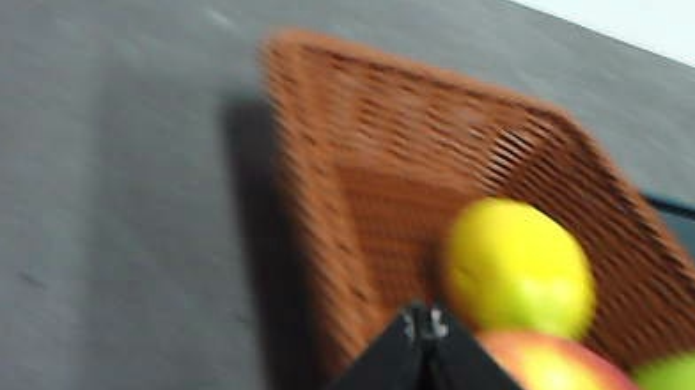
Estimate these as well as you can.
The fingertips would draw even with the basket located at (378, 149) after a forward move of 0.278 m.
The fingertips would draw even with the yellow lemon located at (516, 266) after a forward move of 0.159 m.
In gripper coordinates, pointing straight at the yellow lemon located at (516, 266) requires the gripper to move down.
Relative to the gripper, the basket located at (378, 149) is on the left.
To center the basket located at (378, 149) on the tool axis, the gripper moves 0.024 m left and 0.065 m down.
